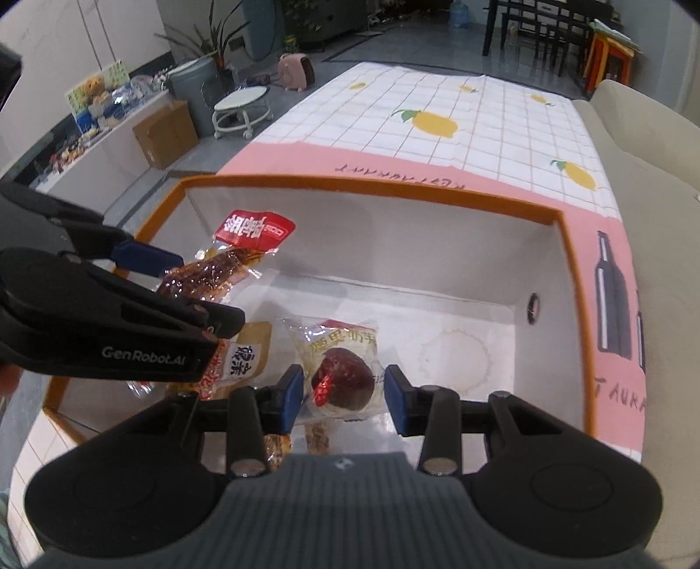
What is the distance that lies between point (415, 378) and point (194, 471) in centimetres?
21.1

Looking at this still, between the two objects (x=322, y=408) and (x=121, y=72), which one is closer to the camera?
(x=322, y=408)

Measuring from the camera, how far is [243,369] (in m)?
0.23

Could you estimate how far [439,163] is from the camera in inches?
15.89

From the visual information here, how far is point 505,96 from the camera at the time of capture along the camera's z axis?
1.809ft

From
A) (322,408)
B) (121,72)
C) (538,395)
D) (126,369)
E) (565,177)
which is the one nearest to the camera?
(126,369)

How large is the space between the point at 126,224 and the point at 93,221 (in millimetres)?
1262

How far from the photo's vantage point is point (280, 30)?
210.2 centimetres

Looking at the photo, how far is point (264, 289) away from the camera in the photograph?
0.31m

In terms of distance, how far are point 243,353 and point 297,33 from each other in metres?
3.02

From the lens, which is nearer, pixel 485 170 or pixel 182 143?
pixel 485 170

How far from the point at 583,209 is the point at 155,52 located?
6.999ft

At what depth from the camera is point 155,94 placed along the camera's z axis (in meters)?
1.27

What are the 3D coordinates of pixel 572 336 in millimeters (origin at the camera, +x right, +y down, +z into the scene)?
(120, 21, 144)

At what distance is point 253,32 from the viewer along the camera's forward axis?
6.199 feet

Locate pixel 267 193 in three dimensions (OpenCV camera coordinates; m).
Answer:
(-0.059, -0.077, 0.233)

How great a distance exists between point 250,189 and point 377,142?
0.941 feet

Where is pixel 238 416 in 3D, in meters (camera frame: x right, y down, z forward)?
(-0.027, 0.030, 0.077)

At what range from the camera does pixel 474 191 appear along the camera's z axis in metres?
0.19

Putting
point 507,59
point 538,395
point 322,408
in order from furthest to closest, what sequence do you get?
point 507,59, point 538,395, point 322,408

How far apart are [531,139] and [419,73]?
1.235 ft

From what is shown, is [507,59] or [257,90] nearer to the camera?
[257,90]

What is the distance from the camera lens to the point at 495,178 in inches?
14.89
